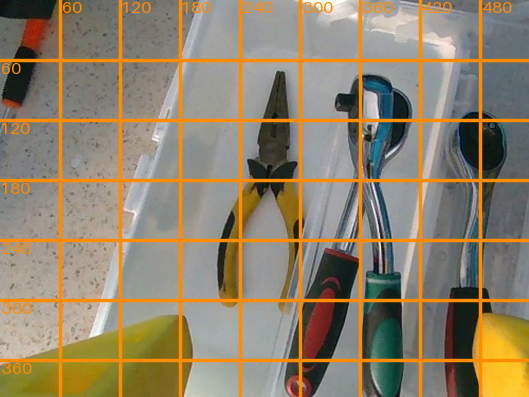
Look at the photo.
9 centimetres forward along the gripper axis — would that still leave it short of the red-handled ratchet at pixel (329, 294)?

no

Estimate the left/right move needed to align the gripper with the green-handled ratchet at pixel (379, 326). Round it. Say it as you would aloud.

two centimetres right

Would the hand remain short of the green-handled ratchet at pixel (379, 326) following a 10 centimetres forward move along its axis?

no

